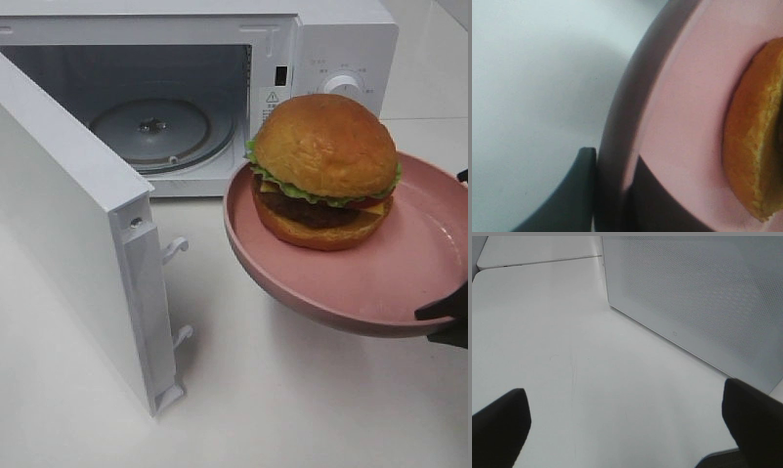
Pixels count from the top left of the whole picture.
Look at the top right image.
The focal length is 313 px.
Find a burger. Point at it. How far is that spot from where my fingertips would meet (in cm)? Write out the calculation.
Where the fingertips would meet: at (605, 169), depth ≈ 12.0 cm
Burger: at (756, 138), depth ≈ 15.1 cm
Forward = object depth − fingertip depth = 15.1 − 12.0 = 3.1 cm
Right of the fingertips ≈ 7.2 cm
Down from the fingertips ≈ -0.7 cm
Total distance = √(forward² + right² + down²) = √(3.1² + 7.2² + (-0.7)²) = 7.9 cm
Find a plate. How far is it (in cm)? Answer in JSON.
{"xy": [687, 106], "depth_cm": 14.8}
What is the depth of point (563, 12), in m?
0.281
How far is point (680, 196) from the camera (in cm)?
15.4
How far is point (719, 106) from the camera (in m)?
0.165
